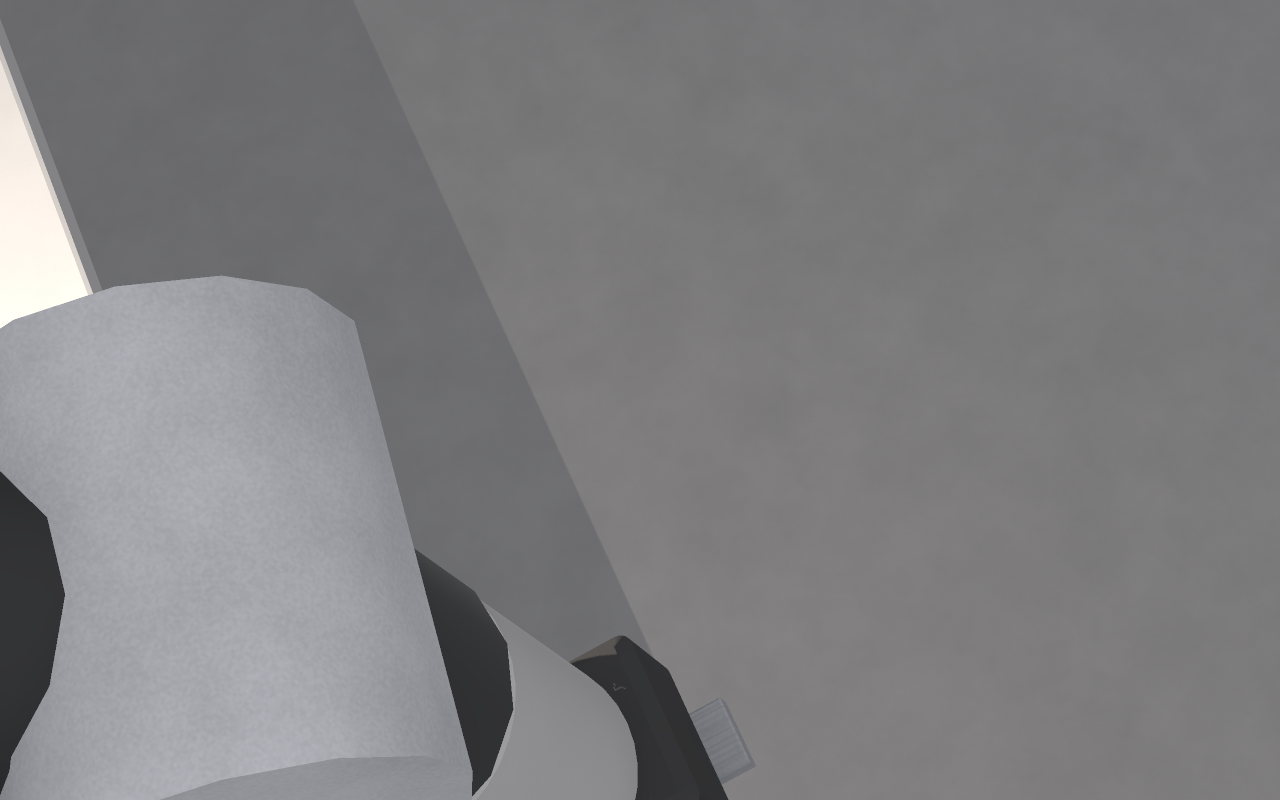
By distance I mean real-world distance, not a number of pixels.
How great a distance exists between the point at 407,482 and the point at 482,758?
1296 mm

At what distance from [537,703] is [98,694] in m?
0.125

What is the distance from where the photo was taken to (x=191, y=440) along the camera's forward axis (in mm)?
341

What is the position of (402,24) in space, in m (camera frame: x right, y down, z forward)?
(-0.194, -0.307, 1.849)

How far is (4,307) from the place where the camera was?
1.007 meters

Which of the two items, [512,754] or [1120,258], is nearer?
[512,754]

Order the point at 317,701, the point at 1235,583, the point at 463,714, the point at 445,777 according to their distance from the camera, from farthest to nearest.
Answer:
the point at 1235,583, the point at 463,714, the point at 445,777, the point at 317,701

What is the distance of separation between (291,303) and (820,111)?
1435 millimetres

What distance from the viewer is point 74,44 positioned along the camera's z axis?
1.884 metres

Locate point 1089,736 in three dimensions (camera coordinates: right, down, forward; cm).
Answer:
(31.1, 23.3, 156.3)

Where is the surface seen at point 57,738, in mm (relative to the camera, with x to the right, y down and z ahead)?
(-84, 49, 327)

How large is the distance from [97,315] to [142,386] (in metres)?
0.015

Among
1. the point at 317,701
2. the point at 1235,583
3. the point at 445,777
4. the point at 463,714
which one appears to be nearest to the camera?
the point at 317,701

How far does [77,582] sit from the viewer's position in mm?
332

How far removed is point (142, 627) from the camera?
12.91 inches

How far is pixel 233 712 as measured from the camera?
323 millimetres

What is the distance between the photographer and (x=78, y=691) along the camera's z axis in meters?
0.326

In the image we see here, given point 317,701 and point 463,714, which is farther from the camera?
point 463,714

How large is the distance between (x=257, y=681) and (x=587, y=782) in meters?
0.145

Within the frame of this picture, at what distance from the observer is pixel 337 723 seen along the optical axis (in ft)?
1.074

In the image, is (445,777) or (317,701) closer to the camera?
(317,701)

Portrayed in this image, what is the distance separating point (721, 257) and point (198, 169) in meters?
0.435

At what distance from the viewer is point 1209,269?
5.503 ft
